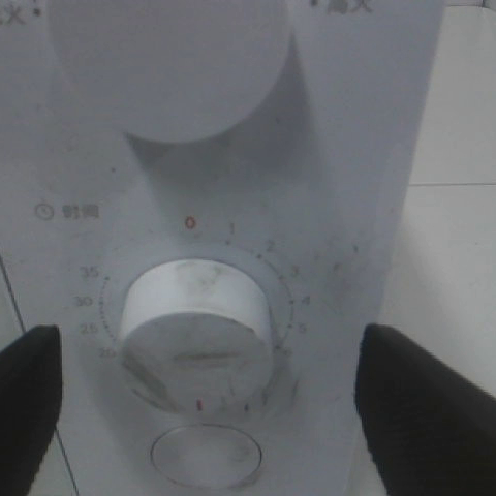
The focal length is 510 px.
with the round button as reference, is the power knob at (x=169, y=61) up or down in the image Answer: Up.
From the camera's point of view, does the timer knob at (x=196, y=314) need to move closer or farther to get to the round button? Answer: Farther.
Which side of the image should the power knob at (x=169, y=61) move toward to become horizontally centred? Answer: Right.
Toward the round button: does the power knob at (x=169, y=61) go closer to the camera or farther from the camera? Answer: Farther.
